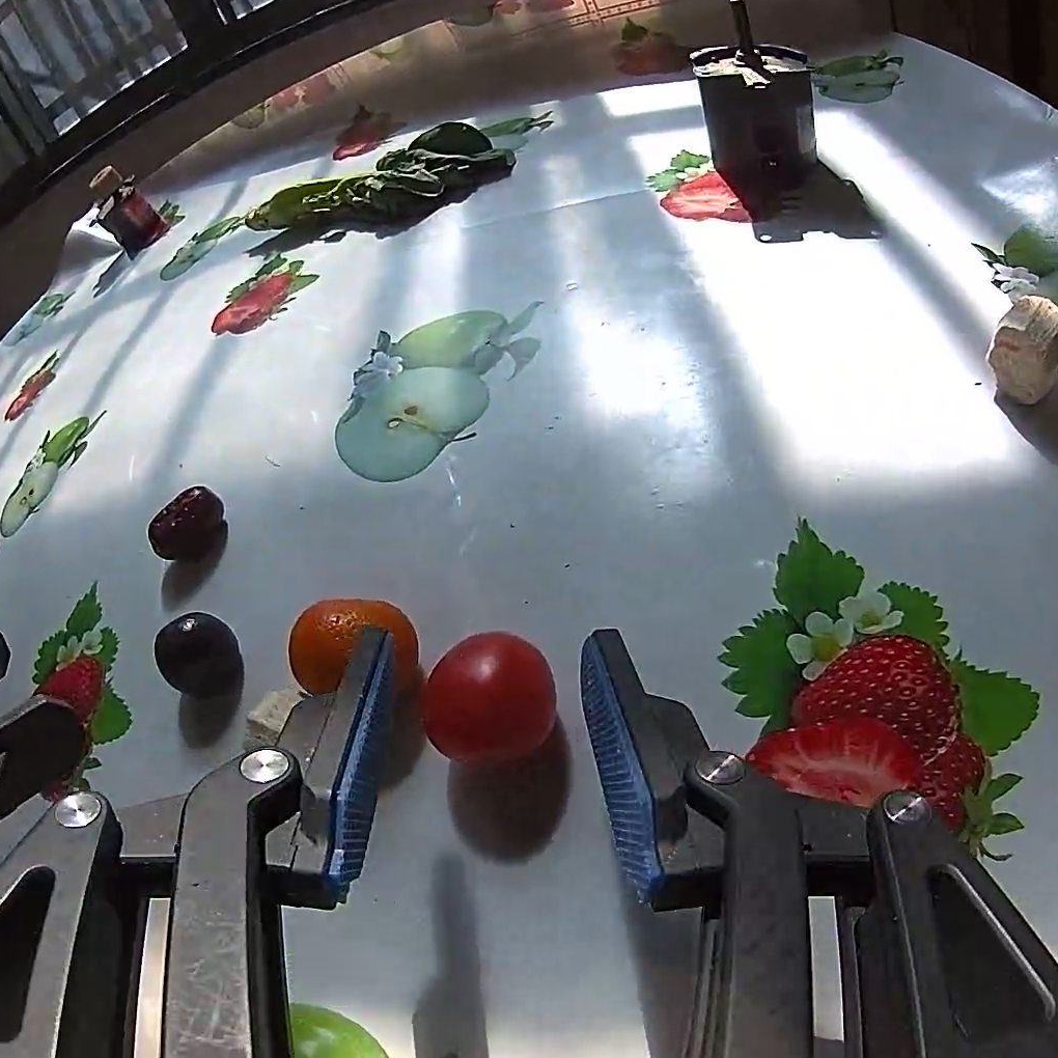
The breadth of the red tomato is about 3cm.
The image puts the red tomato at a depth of 13cm.
